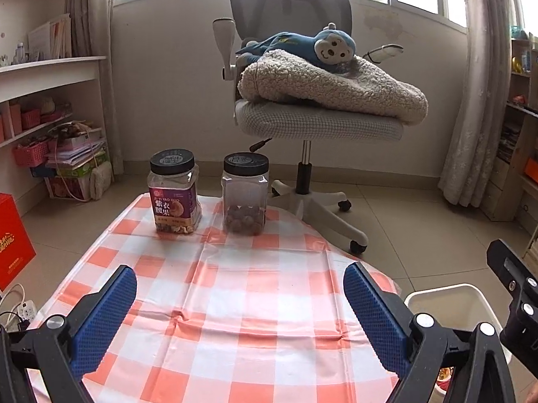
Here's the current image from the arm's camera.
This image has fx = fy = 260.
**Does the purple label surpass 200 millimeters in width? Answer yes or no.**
No

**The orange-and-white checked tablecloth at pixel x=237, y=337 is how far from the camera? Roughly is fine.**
333 millimeters

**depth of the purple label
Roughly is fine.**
510 millimeters

